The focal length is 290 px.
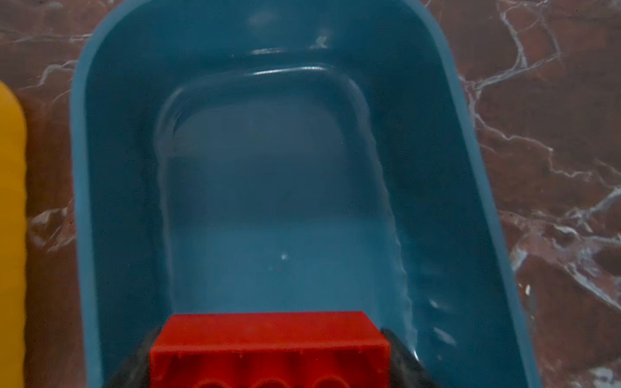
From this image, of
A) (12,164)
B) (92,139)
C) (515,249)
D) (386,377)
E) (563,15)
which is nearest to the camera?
(386,377)

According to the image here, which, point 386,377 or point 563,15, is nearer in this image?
point 386,377

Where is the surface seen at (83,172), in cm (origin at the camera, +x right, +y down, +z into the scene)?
(-8.7, -0.8, 10.1)

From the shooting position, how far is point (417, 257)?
180 millimetres

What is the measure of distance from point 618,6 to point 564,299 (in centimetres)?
21.4

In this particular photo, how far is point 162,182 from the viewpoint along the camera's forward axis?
16.2 centimetres

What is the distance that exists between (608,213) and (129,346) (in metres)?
0.303

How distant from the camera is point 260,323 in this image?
3.22 inches

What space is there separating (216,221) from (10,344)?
111mm

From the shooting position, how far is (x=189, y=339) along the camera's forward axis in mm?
72

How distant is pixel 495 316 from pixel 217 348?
122 millimetres

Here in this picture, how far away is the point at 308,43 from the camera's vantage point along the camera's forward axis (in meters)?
0.168

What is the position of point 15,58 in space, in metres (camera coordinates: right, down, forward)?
(-0.183, -0.079, 0.153)

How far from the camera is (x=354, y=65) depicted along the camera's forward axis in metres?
0.183

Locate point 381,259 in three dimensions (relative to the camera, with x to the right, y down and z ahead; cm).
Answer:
(4.1, 3.6, 19.0)

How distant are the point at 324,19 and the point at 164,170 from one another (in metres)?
0.119

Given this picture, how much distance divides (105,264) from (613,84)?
34.7 cm

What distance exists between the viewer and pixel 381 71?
17.3 centimetres

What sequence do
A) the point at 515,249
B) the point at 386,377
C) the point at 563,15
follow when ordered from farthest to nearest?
1. the point at 563,15
2. the point at 515,249
3. the point at 386,377

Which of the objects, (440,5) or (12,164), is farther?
(440,5)

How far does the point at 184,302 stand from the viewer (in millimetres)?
161

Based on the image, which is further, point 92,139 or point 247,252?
point 247,252

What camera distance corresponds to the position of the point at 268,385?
0.072 m
